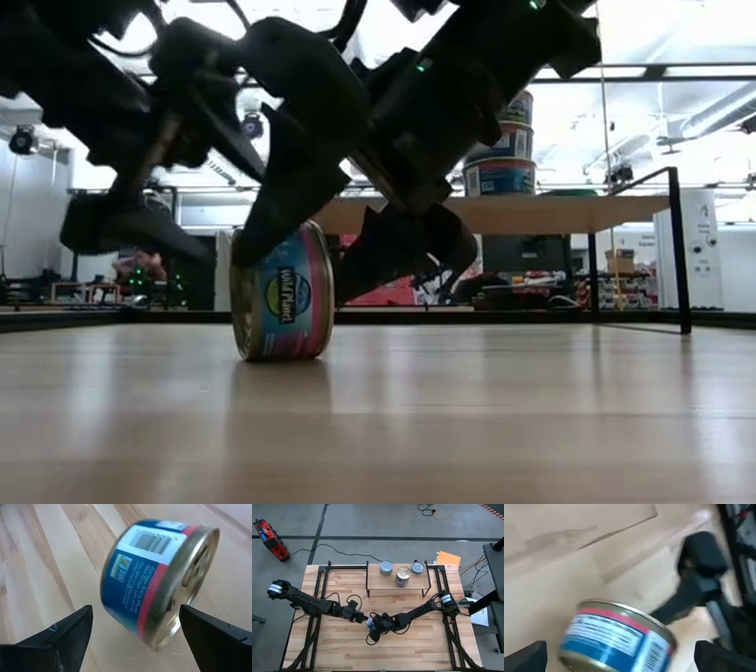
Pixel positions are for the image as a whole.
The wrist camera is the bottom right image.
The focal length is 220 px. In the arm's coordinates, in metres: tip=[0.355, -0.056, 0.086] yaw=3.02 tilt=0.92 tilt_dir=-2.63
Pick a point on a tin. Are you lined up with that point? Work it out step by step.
Tin: at (617, 650)
Where the gripper would land if lowered straight down: (567, 648)
Offset right in the image ≈ 0.018 m
Offset up in the image ≈ -0.001 m
Image right, in the arm's axes = (cos(yaw), sin(yaw)) = (cos(3.02), sin(3.02)) = (-0.993, 0.121)
Image up, in the arm's axes = (-sin(yaw), cos(yaw)) = (-0.121, -0.993)
Move = offset right * image right + offset up * image up = 0.018 * (-0.993, 0.121) + (-0.001) * (-0.121, -0.993) = (-0.018, 0.003) m
New position = tip + move = (0.355, -0.056) + (-0.018, 0.003) = (0.337, -0.053) m
Length of the move = sqrt((-0.018)^2 + 0.003^2) = 0.018 m
Lined up (within 0.02 m)? 0.018 < 0.02, so yes
